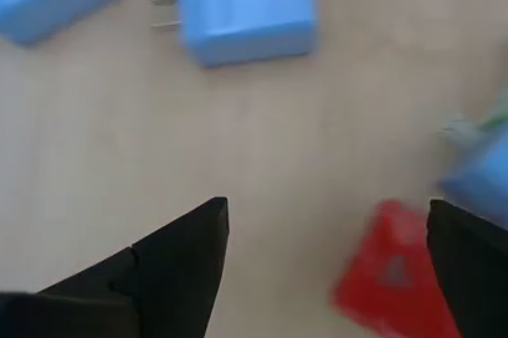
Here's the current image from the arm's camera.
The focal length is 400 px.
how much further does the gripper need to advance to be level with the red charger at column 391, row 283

~3.2 cm.

